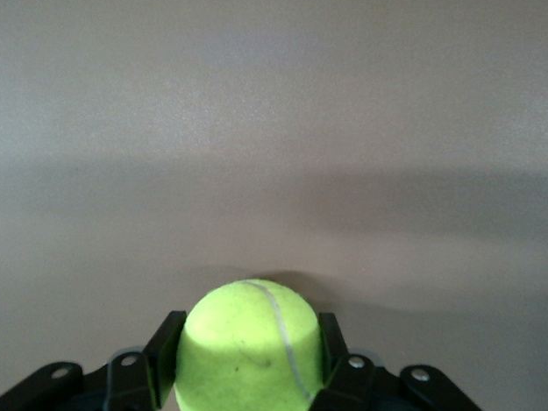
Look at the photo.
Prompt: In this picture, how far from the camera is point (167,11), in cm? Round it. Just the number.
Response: 16

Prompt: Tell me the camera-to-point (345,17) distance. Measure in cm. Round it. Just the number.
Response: 14

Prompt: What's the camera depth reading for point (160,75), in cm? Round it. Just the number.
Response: 16

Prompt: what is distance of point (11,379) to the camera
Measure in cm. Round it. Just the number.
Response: 20

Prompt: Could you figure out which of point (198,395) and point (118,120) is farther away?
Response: point (118,120)

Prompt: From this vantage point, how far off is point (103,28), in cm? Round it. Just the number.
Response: 16

